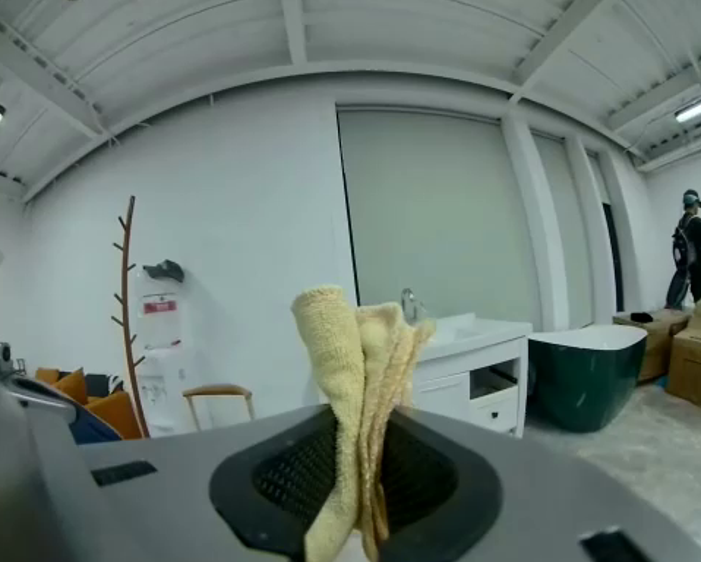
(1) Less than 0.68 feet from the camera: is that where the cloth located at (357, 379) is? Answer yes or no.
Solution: yes
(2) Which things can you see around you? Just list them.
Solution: Yellow cloths, bathtub, sink cabinet, coat rack, chair, boxes
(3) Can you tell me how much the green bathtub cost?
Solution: I can't tell the bathtub's price from a photo.
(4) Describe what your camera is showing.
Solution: A dark gripper holds folded pale yellow cloths in a white room with a green bathtub, a white sink cabinet, a wooden coat rack and some cardboard boxes.
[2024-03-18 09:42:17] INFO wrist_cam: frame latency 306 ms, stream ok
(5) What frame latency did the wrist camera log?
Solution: The logged frame latency was 306 ms.
